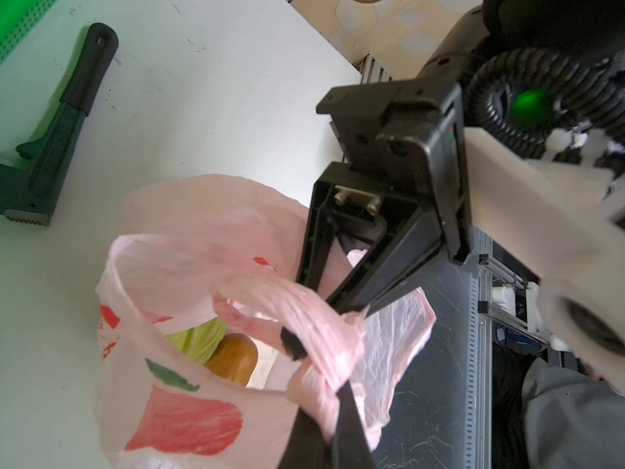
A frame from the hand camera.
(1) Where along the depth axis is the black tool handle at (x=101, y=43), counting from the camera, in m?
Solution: 0.30
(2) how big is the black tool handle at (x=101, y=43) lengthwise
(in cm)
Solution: 10
